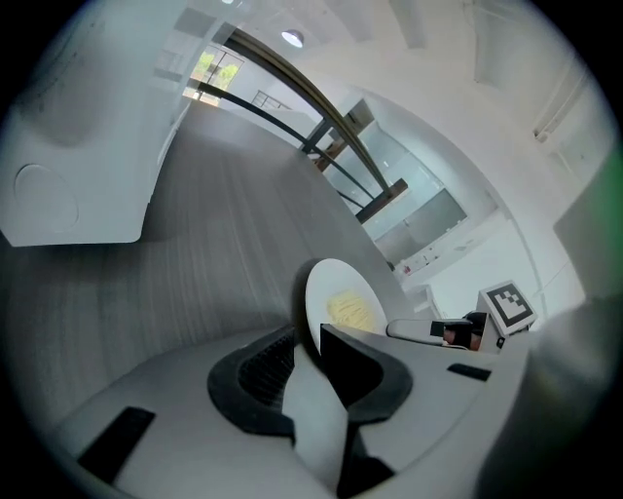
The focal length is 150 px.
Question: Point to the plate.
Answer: (341,297)

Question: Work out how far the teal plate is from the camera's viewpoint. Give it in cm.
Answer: Not in view.

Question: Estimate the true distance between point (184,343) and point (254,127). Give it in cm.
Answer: Approx. 62.3 centimeters.

